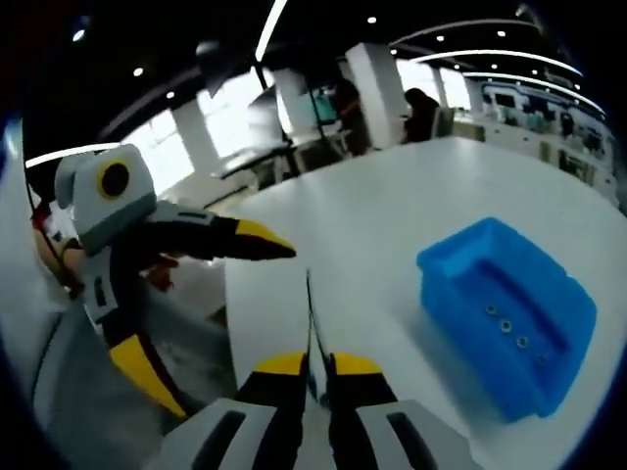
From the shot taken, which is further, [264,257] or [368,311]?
[368,311]

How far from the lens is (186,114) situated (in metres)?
2.67

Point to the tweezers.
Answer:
(313, 315)

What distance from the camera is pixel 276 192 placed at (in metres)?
0.60

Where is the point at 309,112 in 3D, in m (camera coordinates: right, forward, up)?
(-0.065, 1.631, 1.306)

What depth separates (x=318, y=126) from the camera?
1.58 m

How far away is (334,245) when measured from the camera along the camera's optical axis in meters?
0.30

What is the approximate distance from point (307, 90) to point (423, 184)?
5.358ft

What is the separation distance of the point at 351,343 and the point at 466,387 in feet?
0.37

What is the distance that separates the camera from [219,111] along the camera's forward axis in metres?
2.92

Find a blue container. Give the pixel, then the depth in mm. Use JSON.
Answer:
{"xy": [453, 294], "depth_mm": 122}

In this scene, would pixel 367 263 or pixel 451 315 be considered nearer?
pixel 451 315

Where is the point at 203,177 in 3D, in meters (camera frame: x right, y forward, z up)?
(-2.185, 3.423, 1.428)

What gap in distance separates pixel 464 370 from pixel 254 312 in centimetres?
22.5

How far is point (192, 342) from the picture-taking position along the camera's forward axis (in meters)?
0.17

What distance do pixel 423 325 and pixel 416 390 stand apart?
62mm

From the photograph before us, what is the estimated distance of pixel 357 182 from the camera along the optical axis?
0.49 metres

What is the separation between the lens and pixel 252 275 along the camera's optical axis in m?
0.29

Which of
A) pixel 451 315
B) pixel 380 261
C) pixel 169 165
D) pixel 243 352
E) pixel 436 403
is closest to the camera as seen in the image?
pixel 436 403
